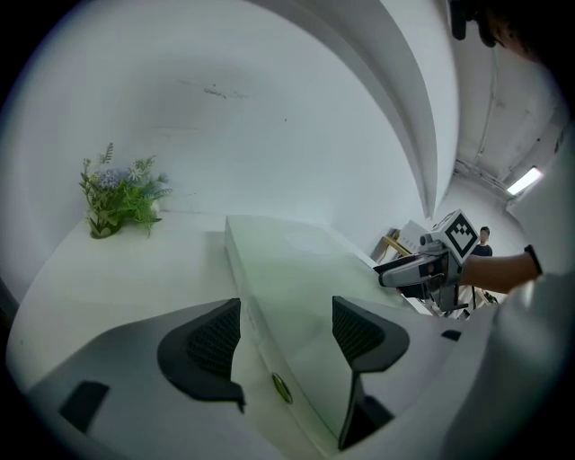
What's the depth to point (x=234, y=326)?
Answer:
9.0 centimetres.
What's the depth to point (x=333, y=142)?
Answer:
38.6 centimetres.
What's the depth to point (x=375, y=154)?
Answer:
51.0 centimetres.
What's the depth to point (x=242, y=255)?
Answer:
16.3 centimetres.
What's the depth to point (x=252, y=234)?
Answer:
21.4 centimetres.
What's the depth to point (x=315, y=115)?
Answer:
31.3 centimetres.
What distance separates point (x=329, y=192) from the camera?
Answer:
49.7 centimetres.
